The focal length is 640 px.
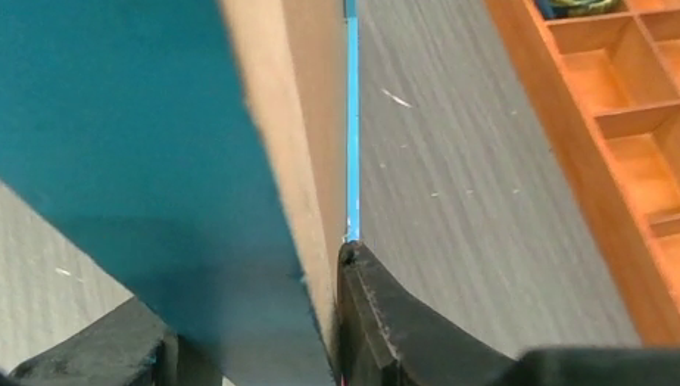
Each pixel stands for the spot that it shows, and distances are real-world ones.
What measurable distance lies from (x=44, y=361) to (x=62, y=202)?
0.025 meters

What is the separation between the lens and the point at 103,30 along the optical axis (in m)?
0.043

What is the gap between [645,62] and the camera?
1.666 ft

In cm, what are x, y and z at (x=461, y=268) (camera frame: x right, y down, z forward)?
(8.2, 5.2, 44.5)

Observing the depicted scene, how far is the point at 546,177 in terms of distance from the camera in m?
0.491

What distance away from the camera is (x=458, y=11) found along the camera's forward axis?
547 millimetres

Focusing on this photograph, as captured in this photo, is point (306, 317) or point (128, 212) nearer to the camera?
point (128, 212)

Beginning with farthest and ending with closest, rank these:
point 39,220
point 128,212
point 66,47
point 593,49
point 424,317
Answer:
1. point 593,49
2. point 39,220
3. point 424,317
4. point 128,212
5. point 66,47

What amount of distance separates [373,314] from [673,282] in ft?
1.248

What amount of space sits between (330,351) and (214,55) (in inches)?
3.43

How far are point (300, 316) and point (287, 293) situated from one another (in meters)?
0.011

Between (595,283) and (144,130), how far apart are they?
1.496ft

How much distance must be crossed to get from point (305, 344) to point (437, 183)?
36.9 centimetres

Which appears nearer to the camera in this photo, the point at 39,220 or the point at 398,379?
the point at 398,379

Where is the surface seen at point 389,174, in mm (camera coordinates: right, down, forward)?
(35, -14, 466)

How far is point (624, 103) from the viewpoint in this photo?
52.6cm

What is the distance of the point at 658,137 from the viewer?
503 mm

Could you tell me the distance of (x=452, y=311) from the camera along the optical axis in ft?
1.410

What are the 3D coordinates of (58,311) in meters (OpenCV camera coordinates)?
(-0.173, 0.073, 0.379)

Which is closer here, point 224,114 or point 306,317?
point 224,114

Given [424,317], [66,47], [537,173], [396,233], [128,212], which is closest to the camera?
[66,47]

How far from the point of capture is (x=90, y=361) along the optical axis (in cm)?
7.7

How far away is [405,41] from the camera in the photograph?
1.712ft
